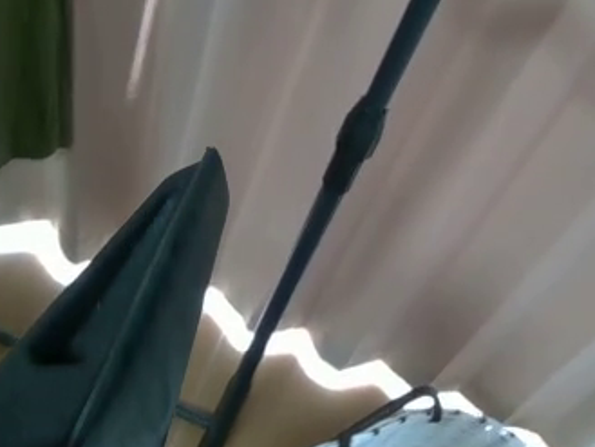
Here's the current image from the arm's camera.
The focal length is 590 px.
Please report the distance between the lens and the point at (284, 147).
836 millimetres
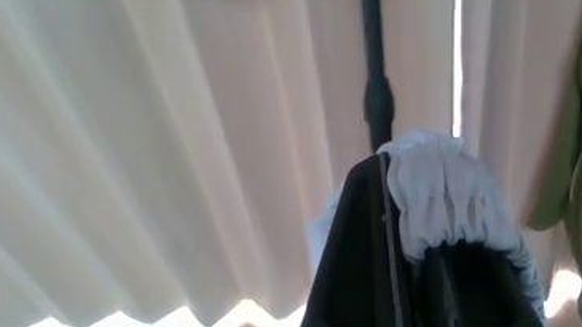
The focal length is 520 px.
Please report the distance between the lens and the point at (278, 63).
738 millimetres
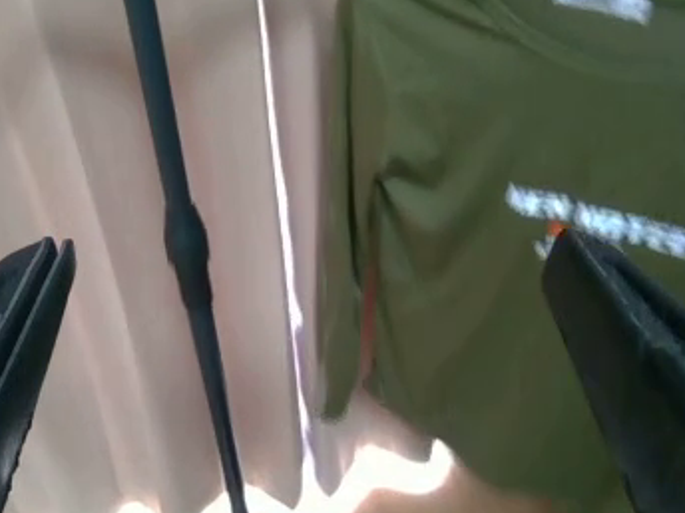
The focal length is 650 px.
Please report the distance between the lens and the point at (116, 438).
862 millimetres
